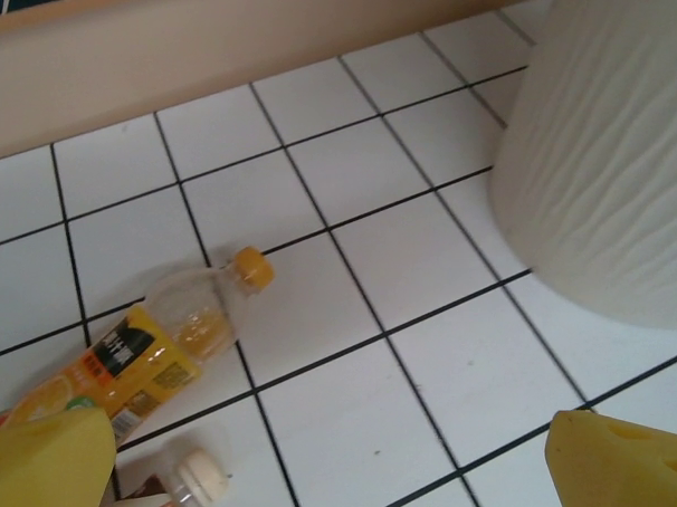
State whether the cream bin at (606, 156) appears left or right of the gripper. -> Right
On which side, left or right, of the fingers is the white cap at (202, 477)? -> Left
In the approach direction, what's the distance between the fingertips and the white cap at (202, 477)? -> Roughly 0.100m
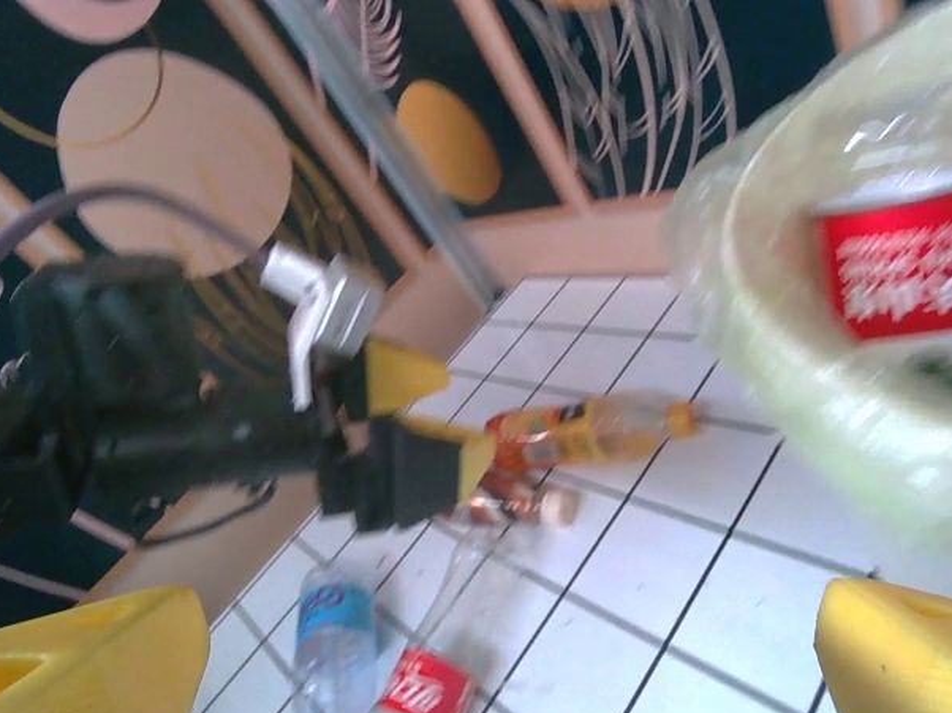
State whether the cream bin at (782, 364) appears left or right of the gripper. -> Right
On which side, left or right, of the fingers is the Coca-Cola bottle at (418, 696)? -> Left
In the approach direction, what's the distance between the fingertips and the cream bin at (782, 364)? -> Roughly 0.078m
